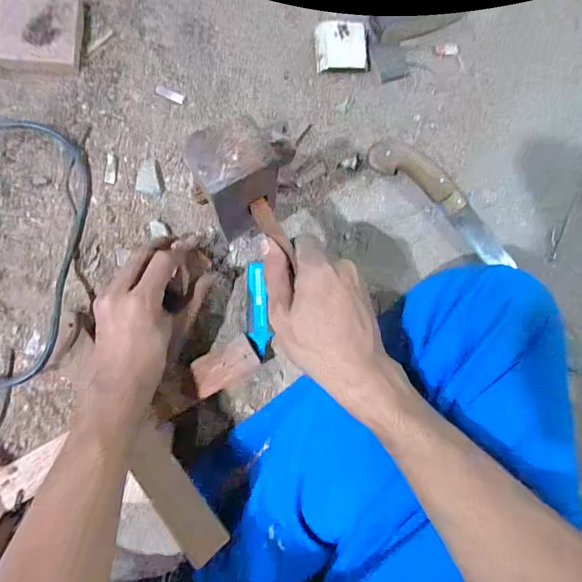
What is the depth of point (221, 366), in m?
0.386
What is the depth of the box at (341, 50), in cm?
44.6
